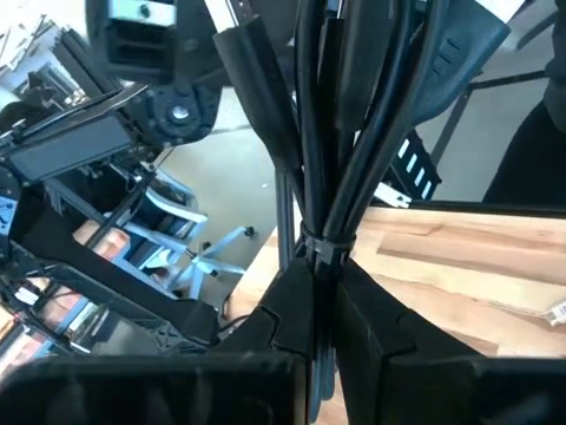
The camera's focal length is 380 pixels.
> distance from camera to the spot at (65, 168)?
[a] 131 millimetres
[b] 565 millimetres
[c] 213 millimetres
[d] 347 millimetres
[d]
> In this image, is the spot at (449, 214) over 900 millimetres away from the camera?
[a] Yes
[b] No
[b]
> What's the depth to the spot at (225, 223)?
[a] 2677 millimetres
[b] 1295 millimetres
[a]
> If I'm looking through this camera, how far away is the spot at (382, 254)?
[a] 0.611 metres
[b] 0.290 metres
[a]
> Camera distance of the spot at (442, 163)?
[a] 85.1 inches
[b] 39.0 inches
[a]
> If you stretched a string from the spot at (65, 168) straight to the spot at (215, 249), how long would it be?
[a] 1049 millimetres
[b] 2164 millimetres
[b]
